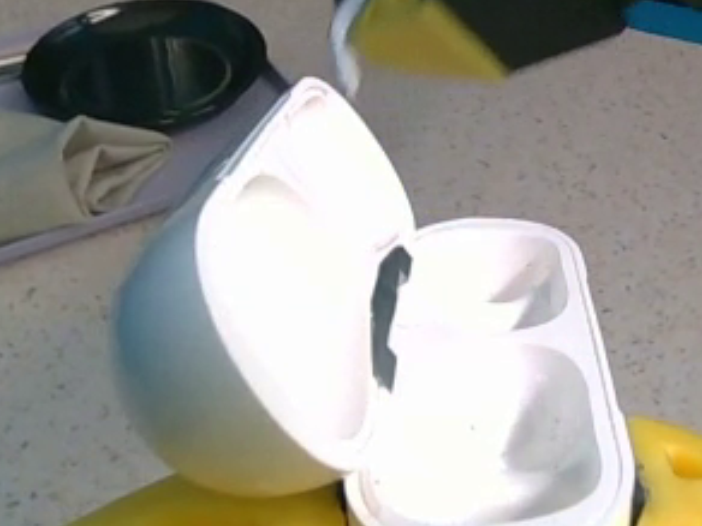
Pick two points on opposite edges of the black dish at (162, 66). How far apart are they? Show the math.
Real size ≈ 14.8 cm
Opposite edges: (25, 63), (265, 63)
Apparent size = 265 - 25 = 240 px
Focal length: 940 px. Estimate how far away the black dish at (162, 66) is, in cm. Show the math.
Depth = focal length × real size / apparent size = 940 × 14.8 / 240 = 58.0 cm
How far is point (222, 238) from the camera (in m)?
0.064
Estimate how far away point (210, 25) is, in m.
0.639
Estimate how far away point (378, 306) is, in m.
0.081
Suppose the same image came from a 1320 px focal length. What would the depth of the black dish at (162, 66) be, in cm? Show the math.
Depth = focal length × real size / apparent size = 1320 × 14.8 / 240 = 81.4 cm
